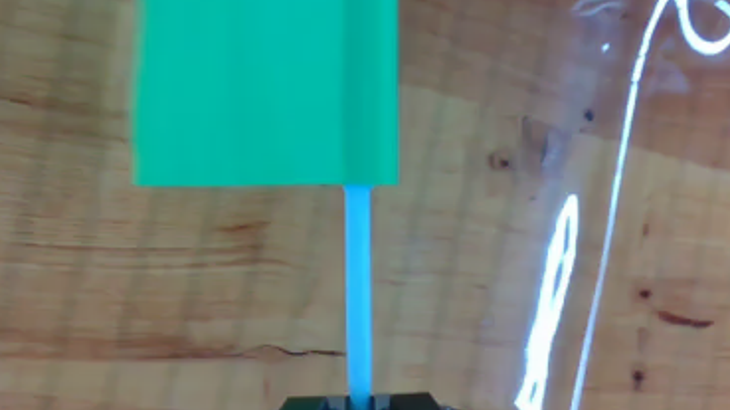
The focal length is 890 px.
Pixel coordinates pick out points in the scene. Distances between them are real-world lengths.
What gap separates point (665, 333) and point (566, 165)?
0.150 metres

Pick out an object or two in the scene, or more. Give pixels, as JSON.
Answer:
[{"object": "stick", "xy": [359, 288]}, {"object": "cloth", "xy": [260, 0]}]

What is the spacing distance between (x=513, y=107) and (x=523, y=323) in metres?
0.157

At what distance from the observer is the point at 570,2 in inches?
25.81

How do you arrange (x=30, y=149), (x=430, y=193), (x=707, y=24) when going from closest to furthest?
1. (x=30, y=149)
2. (x=430, y=193)
3. (x=707, y=24)

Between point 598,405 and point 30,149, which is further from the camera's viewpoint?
point 598,405

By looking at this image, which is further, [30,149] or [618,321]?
[618,321]

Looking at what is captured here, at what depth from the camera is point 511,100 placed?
0.647m

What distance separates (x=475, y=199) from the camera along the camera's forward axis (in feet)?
2.112

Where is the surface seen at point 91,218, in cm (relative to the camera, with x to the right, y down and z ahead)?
(-14.9, 0.7, 48.7)

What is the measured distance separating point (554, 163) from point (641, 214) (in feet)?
0.262

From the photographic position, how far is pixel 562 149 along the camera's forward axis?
657 mm

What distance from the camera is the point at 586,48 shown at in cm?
65.9

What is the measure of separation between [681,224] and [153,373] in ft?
1.336

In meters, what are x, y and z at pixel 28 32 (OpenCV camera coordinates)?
(-0.177, -0.091, 0.471)

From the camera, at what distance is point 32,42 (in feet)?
1.546

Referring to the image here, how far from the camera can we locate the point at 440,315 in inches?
25.21

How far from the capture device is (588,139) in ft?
2.170
